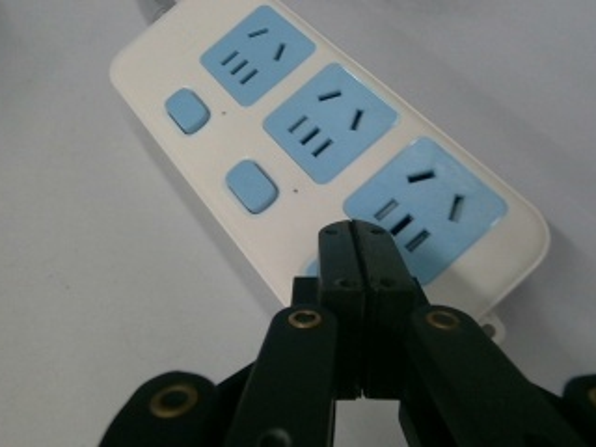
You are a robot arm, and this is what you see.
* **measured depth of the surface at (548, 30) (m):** 0.153
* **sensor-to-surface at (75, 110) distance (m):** 0.206
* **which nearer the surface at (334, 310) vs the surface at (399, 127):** surface at (334, 310)
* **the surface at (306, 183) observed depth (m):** 0.126
